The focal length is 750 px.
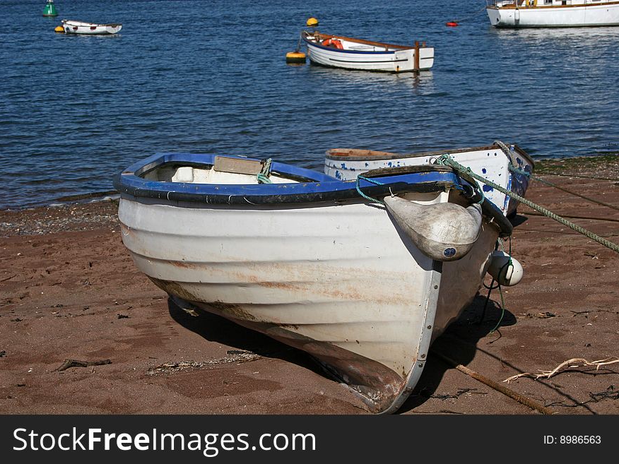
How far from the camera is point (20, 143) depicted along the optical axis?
55.7ft

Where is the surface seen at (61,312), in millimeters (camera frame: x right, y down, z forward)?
(-2271, 739, 6838)

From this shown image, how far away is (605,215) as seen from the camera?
29.5 feet

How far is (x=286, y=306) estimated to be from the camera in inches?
198

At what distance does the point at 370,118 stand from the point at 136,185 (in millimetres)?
14768

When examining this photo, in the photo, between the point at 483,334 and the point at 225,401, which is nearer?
the point at 225,401

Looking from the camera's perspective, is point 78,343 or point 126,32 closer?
point 78,343

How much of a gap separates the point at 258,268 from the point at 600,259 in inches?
155

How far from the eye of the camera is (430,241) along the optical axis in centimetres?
414

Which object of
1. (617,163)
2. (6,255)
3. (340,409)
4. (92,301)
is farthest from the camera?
(617,163)

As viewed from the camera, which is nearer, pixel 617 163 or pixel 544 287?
pixel 544 287

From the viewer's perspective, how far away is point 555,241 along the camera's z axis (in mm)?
8081

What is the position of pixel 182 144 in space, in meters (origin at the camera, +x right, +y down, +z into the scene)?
(-2.89, -1.99, 16.98)

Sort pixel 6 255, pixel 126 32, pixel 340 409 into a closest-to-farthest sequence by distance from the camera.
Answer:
pixel 340 409, pixel 6 255, pixel 126 32

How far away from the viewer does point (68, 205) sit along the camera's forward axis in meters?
11.9

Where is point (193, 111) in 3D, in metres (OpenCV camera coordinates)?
(-3.24, -3.39, 20.93)

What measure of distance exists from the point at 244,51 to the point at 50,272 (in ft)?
87.0

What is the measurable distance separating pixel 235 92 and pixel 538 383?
19.7m

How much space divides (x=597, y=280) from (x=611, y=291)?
0.96ft

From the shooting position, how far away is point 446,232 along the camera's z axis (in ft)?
13.5

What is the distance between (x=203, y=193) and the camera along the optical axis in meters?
5.13

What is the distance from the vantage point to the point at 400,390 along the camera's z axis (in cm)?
469

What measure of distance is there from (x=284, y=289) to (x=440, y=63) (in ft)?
85.5
